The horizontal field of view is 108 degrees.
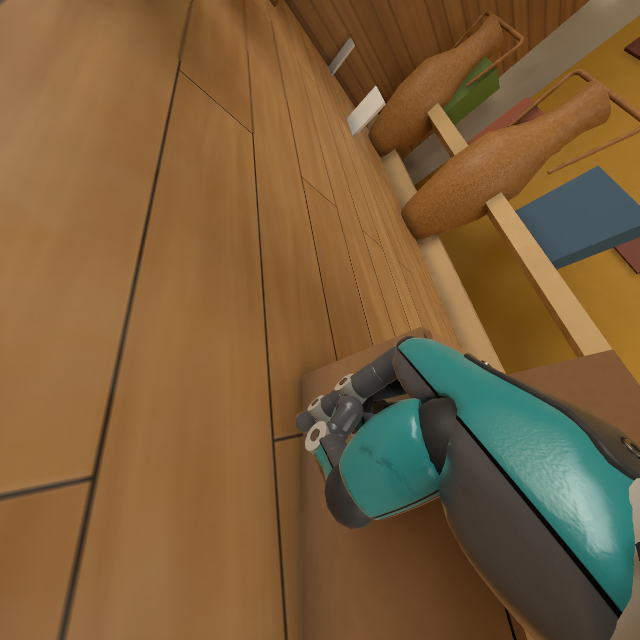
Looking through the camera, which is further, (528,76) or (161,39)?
(528,76)

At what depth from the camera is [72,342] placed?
0.106 meters

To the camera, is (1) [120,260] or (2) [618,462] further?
(1) [120,260]

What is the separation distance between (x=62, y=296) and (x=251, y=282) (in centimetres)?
11.3

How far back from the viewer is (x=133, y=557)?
0.094 m

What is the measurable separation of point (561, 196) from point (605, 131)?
0.791 metres

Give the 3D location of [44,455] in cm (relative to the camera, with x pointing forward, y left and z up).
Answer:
(8.8, 10.5, -5.2)

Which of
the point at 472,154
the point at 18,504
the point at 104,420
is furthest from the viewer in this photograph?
the point at 472,154

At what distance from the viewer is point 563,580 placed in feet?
0.093

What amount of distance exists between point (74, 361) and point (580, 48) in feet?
7.715

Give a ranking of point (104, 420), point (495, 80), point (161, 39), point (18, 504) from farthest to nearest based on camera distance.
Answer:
point (495, 80)
point (161, 39)
point (104, 420)
point (18, 504)

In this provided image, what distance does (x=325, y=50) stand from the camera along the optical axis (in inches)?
43.63

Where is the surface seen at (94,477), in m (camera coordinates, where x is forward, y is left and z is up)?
(0.095, 0.093, -0.065)

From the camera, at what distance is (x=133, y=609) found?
89 millimetres

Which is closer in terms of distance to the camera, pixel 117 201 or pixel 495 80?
pixel 117 201

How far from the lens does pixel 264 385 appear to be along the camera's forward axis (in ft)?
0.560

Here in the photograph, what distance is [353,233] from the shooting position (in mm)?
449

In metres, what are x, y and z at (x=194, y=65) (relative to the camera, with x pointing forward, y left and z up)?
(0.270, 0.147, 0.299)

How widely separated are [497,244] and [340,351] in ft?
4.670

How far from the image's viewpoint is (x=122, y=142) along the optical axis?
16.4 cm

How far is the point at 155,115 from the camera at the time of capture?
19.6 centimetres

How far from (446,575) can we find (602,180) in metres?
1.078

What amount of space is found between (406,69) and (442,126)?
1.757 ft
